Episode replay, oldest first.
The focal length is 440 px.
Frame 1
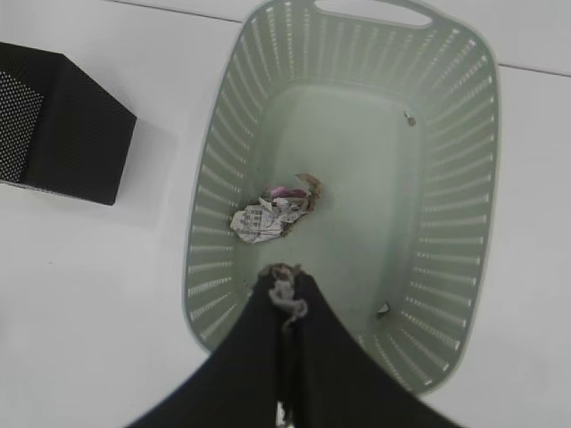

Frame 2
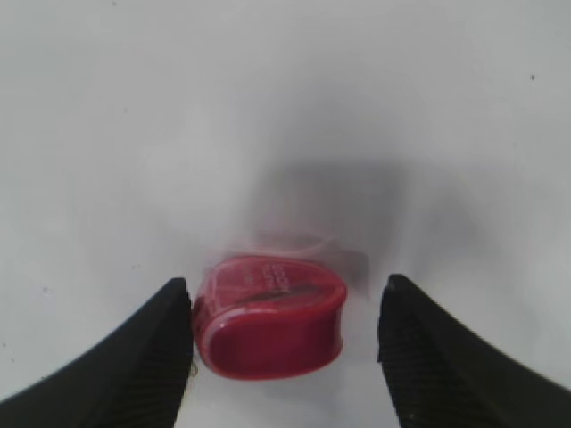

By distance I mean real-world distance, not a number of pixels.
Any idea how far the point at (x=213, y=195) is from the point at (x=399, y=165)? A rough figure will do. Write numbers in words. fifty-five millimetres
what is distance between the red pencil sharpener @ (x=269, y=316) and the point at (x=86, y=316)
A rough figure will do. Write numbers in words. seventy-four millimetres
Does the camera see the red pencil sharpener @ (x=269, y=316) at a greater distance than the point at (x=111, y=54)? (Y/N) N
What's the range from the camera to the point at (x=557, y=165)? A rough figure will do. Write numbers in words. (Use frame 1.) three hundred twenty-seven millimetres
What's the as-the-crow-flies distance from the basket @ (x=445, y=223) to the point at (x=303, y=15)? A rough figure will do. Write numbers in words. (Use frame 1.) one hundred fifty-five millimetres
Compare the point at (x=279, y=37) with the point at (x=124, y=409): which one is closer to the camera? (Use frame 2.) the point at (x=124, y=409)
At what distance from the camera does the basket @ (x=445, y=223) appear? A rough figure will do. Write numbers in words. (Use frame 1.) two hundred seventy-eight millimetres
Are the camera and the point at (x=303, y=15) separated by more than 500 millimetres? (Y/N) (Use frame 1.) N
